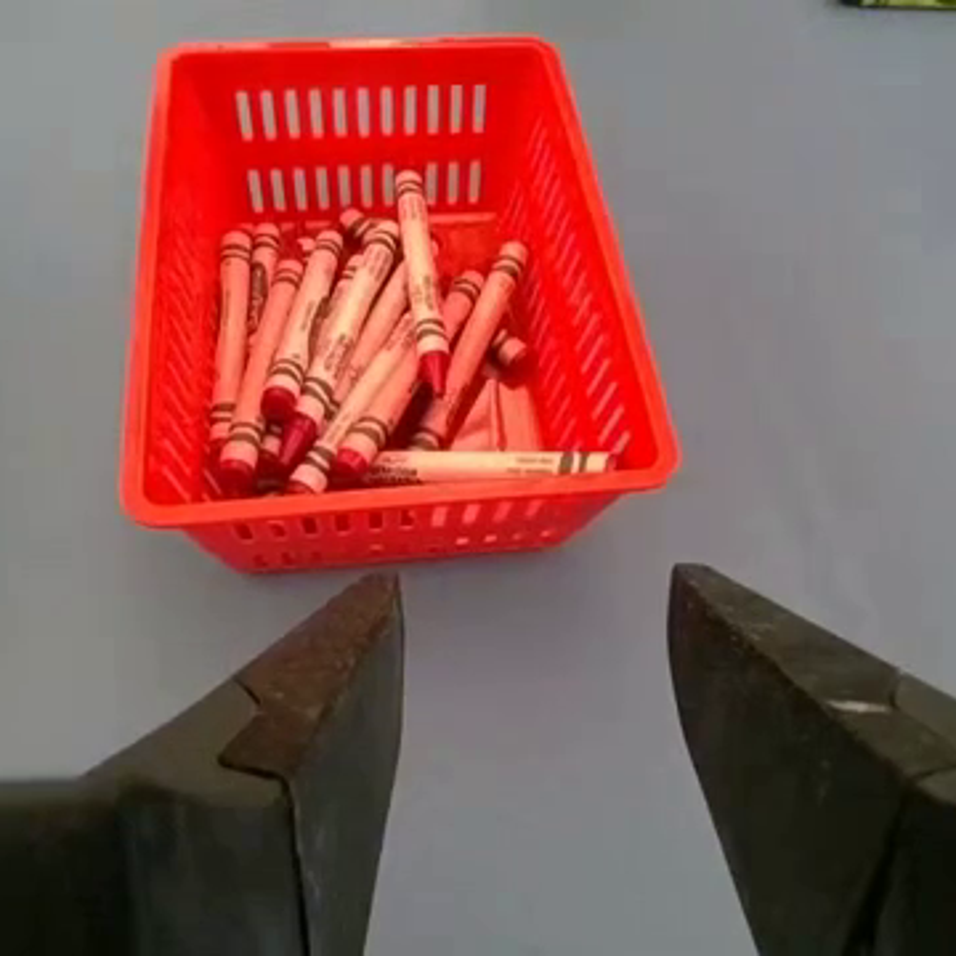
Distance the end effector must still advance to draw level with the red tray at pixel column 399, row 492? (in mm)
67 millimetres in the pointing direction.
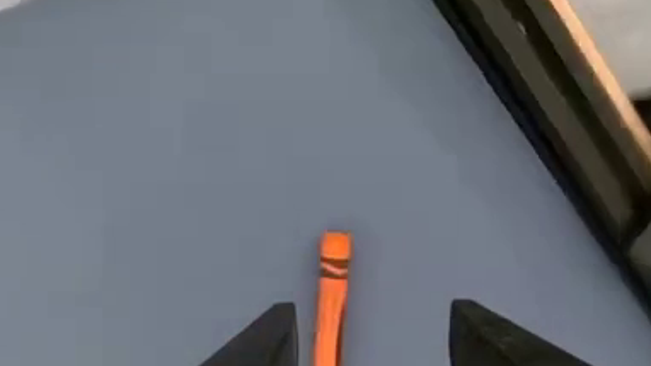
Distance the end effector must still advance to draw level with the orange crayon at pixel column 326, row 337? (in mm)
54 millimetres in the pointing direction.
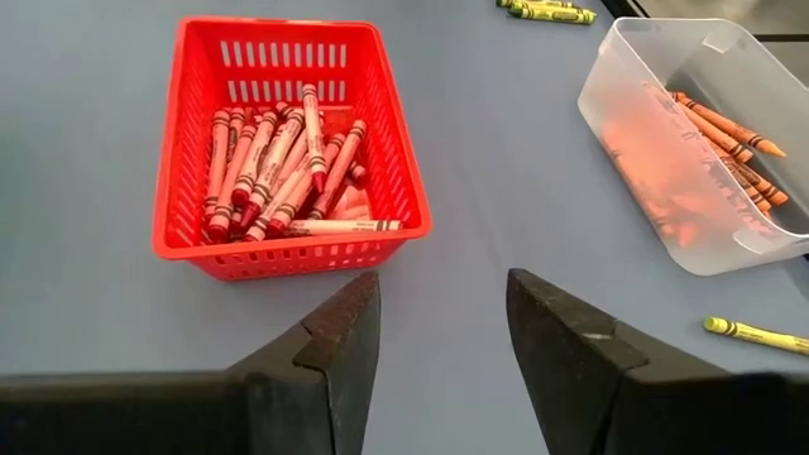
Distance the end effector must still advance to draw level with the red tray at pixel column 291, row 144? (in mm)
143 millimetres in the pointing direction.
